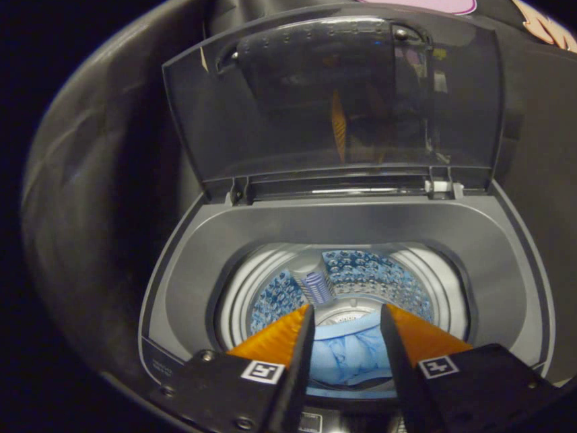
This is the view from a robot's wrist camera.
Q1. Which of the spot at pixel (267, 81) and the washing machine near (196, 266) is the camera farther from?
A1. The washing machine near (196, 266)

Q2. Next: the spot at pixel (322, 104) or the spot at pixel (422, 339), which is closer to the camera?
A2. The spot at pixel (422, 339)

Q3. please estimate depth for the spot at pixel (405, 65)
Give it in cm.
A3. 11.8 centimetres

